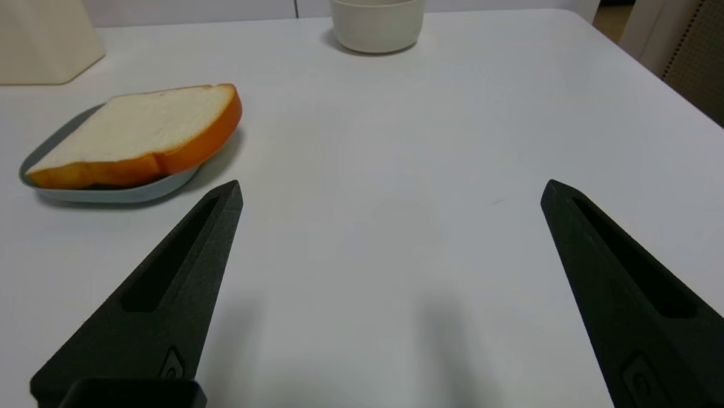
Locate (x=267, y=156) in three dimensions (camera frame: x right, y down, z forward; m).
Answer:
(-0.076, -0.038, 0.316)

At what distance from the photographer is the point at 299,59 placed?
1.575 ft

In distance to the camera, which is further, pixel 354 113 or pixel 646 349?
pixel 354 113

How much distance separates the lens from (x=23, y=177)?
0.262 meters

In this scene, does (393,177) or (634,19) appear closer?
(393,177)

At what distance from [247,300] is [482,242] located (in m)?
0.140

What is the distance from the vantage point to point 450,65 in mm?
454

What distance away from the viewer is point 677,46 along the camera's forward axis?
109.6 cm

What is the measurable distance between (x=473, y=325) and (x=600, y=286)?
10.8cm

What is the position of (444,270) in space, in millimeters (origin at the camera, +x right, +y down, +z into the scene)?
(46, 38, 222)

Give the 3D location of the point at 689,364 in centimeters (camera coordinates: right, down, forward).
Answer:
(5.6, 2.8, 6.7)

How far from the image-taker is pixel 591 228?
10.2 cm

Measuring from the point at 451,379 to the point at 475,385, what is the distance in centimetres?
1.1

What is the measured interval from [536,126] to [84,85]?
480 mm

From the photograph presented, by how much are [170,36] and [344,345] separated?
0.554 meters

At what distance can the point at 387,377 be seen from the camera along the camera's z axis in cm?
17.5

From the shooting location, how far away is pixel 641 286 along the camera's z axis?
0.295ft

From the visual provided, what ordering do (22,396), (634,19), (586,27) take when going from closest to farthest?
(22,396), (586,27), (634,19)

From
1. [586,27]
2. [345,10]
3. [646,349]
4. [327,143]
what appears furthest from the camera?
[586,27]

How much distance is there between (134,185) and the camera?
25.8 cm

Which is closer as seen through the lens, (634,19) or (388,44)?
(388,44)

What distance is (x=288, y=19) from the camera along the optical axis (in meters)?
0.596

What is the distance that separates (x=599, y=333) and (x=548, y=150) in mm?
251
